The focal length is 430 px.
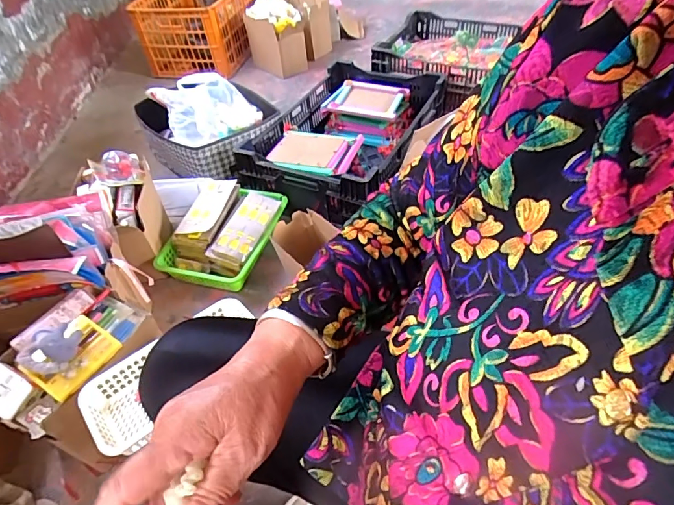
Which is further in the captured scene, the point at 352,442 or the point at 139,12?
the point at 139,12

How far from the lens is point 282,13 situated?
5.983 ft

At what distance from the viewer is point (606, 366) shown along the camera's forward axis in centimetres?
16.5

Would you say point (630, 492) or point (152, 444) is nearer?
point (630, 492)

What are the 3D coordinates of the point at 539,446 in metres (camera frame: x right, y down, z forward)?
(0.085, 0.081, 0.180)

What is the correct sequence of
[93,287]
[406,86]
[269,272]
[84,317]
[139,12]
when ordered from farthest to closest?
[139,12] → [406,86] → [269,272] → [93,287] → [84,317]

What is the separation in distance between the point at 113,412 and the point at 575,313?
688 mm

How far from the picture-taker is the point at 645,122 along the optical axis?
4.83 inches

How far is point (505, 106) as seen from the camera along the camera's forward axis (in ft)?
0.719

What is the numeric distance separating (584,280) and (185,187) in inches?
49.60

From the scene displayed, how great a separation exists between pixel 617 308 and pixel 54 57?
2.307 meters

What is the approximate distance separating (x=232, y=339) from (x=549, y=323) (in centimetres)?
35.1

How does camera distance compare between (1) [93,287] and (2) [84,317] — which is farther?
(1) [93,287]

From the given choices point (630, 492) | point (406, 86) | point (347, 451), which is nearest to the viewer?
point (630, 492)

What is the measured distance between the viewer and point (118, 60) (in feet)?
7.716

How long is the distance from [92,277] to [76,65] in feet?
5.610

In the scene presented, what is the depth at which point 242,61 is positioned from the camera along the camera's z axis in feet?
7.005

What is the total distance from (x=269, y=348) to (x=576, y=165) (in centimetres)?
20.0

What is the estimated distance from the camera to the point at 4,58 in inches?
60.14

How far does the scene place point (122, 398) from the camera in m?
0.671

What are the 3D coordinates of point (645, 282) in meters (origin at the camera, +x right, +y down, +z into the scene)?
(0.101, 0.010, 0.141)

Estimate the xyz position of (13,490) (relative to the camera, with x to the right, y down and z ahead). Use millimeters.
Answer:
(-549, 405, 733)

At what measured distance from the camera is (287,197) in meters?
1.189
